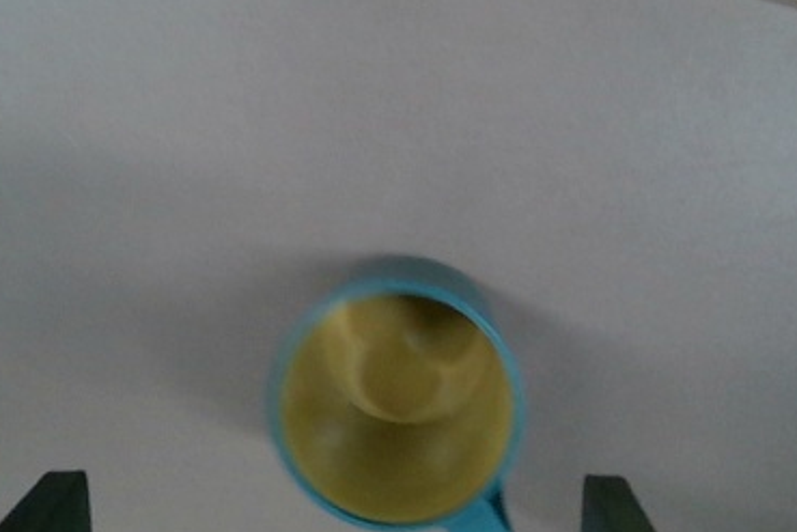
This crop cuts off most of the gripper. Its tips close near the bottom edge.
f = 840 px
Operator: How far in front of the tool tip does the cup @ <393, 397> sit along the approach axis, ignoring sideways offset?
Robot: 19.4 cm.
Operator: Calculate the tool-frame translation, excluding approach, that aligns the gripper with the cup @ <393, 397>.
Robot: You'd move 1.2 cm to the right and 3.7 cm down.
